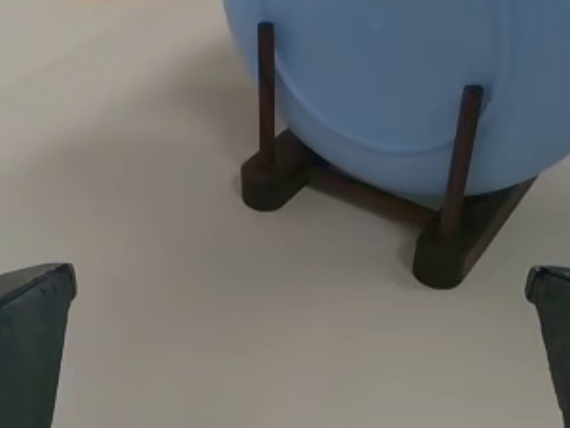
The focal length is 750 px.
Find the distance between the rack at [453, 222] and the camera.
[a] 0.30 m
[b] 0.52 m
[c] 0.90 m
a
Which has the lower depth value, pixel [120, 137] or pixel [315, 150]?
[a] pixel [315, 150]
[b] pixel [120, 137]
a
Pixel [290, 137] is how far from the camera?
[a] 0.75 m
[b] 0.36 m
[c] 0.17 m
b
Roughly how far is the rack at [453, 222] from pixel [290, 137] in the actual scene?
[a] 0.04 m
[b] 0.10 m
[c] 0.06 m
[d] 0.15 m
b
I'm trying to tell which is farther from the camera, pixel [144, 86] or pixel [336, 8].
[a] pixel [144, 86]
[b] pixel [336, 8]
a
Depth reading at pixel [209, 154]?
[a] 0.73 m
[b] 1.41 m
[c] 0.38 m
c
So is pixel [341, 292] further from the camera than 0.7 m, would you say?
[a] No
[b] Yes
a
